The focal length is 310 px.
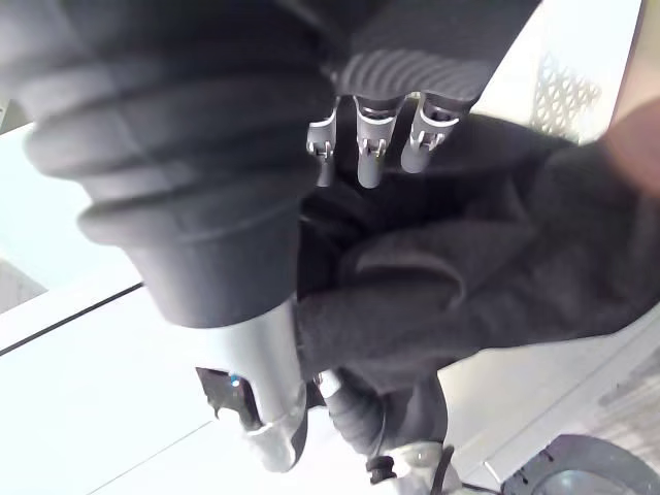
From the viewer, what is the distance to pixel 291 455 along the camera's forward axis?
90 millimetres

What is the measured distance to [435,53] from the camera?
6.5cm

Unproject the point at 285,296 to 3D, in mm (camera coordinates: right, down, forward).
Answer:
(-8, 8, 66)

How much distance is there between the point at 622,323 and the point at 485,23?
18.6cm

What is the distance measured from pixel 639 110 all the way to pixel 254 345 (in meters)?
0.23

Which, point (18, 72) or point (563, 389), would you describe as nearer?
point (18, 72)

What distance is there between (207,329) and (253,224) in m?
0.03

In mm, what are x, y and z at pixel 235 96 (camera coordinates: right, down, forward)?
(-12, -23, 44)

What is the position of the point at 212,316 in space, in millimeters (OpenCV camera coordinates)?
(-21, 11, 60)

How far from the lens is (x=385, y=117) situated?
0.12m

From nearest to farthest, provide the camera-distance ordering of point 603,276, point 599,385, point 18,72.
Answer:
point 18,72 → point 603,276 → point 599,385

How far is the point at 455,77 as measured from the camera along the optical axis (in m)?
0.07

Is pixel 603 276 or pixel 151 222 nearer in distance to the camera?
pixel 151 222

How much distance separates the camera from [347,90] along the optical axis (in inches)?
2.82

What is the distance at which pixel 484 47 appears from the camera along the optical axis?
66mm

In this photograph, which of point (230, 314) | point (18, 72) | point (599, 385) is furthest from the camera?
point (599, 385)

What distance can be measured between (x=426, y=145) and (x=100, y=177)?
5.13 inches

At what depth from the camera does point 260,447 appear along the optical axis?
9.1 centimetres

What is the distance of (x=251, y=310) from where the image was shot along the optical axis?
0.06 meters

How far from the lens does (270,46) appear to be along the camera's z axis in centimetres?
4.5

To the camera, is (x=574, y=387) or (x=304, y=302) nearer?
(x=304, y=302)

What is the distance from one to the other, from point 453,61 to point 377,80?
1.7 centimetres

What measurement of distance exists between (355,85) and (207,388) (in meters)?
0.08
